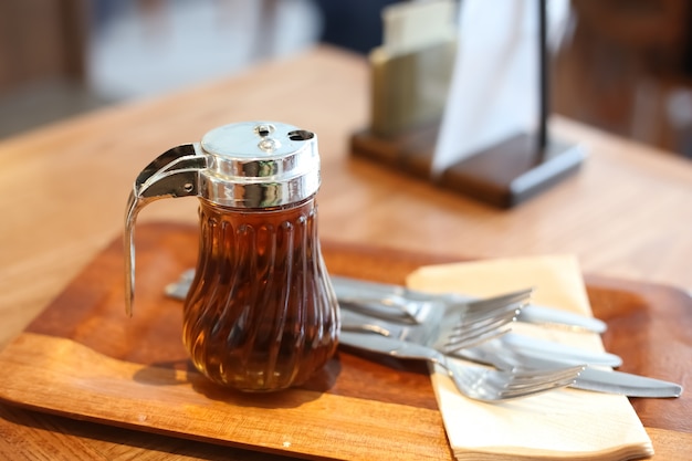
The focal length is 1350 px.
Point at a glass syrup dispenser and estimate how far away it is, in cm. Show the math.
Location: (249, 254)
Opposite edges: (224, 126), (273, 389)
Size in pixels = sqrt((273 - 224)^2 + (389 - 126)^2) = 268 px
Physical size ≈ 11.7 cm
Distance from the camera = focal length * physical size / size in pixels = 1350 * 11.7 / 268 = 58.9 cm
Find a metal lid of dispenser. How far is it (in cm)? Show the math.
Location: (259, 165)
Opposite edges: (200, 170), (318, 161)
Size in pixels = sqrt((318 - 200)^2 + (170 - 161)^2) = 118 px
Physical size ≈ 5.0 cm
Distance from the camera = focal length * physical size / size in pixels = 1350 * 5.0 / 118 = 57.2 cm
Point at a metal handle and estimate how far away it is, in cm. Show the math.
Location: (155, 188)
Opposite edges: (126, 312), (186, 144)
Size in pixels = sqrt((186 - 126)^2 + (312 - 144)^2) = 178 px
Physical size ≈ 7.6 cm
Distance from the camera = focal length * physical size / size in pixels = 1350 * 7.6 / 178 = 57.6 cm
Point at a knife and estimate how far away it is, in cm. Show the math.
Location: (413, 302)
Opposite edges: (168, 285), (606, 325)
Size in pixels = sqrt((606 - 168)^2 + (325 - 285)^2) = 440 px
Physical size ≈ 22.0 cm
Distance from the camera = focal length * physical size / size in pixels = 1350 * 22.0 / 440 = 67.5 cm
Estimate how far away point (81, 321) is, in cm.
66.6
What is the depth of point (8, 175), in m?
0.88
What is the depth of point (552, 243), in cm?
80.7
